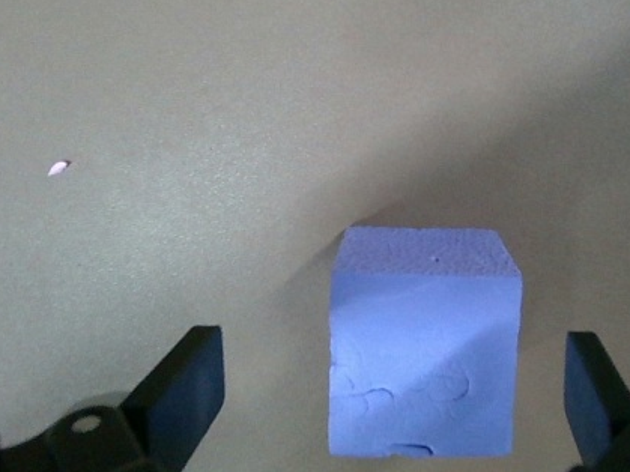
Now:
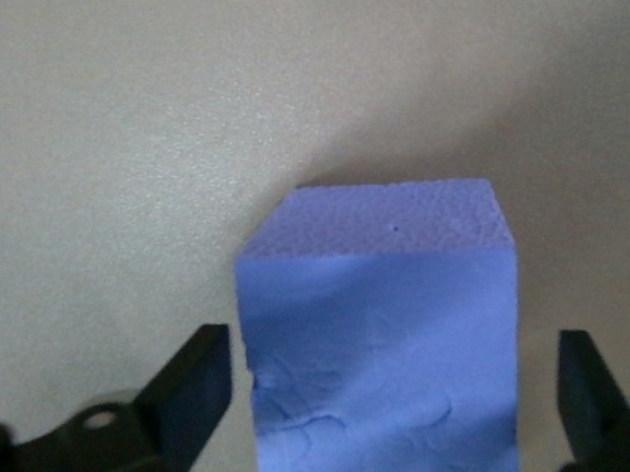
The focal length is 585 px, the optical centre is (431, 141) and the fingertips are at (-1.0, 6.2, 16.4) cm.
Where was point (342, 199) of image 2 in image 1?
[390, 236]
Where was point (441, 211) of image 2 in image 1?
[466, 250]
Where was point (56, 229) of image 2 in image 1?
[155, 247]
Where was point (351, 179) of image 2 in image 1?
[392, 221]
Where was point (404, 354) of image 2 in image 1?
[440, 346]
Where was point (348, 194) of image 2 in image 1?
[393, 234]
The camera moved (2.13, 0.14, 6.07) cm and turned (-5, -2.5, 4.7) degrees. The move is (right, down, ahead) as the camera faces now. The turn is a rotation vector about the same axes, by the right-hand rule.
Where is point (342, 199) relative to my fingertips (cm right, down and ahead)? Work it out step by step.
Same point in image 1: (390, 236)
Lens distortion: small
Without the rotation = (390, 236) rotated by (5, 2.5, -4.7) degrees = (422, 186)
Disparity in x = 422 − 342 = 80 px
Pixels from centre = 422 − 431 = -9 px
Depth = (focal length × move right − pixels from centre × move ahead) / disparity = (585 × 2.13 − (-9) × 6.07) / 80 = (1246.05 − (-54.63)) / 80 = 1300.68 / 80 = 16.3 cm
Right of the camera = (x − centre x) × depth / focal length = (342 − 431) × 16.3 / 585 = -2.5 cm
Down from the camera = (y − centre y) × depth / focal length = (199 − 141) × 16.3 / 585 = 1.6 cm
Offset = (right, down, depth) − fingertips = (-2.5, 1.6, 16.3) − (-1.0, 6.2, 16.4) = (-1.5, -4.6, -0.1) cm
Is that point where the fingertips would close? no
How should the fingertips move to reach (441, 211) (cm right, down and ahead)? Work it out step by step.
Same point in image 1: (466, 250)
Lens distortion: small
Without the rotation = (466, 250) rotated by (5, 2.5, -4.7) degrees = (498, 194)
Disparity in x = 498 − 441 = 57 px
Pixels from centre = 498 − 431 = 67 px
Depth = (focal length × move right − pixels from centre × move ahead) / disparity = (585 × 2.13 − 67 × 6.07) / 57 = (1246.05 − 406.69) / 57 = 839.36 / 57 = 14.7 cm
Right of the camera = (x − centre x) × depth / focal length = (441 − 431) × 14.7 / 585 = 0.3 cm
Down from the camera = (y − centre y) × depth / focal length = (211 − 141) × 14.7 / 585 = 1.8 cm
Offset = (right, down, depth) − fingertips = (0.3, 1.8, 14.7) − (-1.0, 6.2, 16.4) = (1.3, -4.4, -1.7) cm
Is that point where the fingertips would close? no
